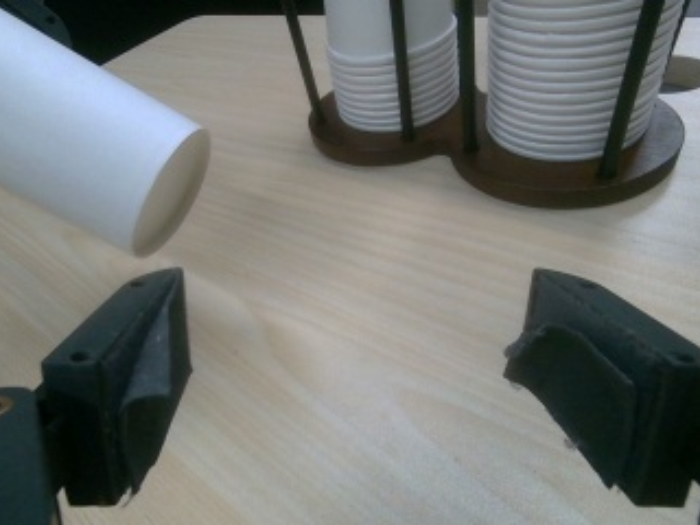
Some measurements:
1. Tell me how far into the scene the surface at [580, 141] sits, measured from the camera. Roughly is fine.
Estimated at 9 inches.
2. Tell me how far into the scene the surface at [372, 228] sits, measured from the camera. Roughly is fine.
Estimated at 9 inches.
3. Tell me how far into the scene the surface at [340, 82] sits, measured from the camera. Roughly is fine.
Estimated at 11 inches.
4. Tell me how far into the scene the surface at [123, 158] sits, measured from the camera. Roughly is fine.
Estimated at 6 inches.
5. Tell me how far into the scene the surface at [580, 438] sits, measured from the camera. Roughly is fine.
Estimated at 3 inches.
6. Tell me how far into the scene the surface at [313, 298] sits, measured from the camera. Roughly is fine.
Estimated at 8 inches.
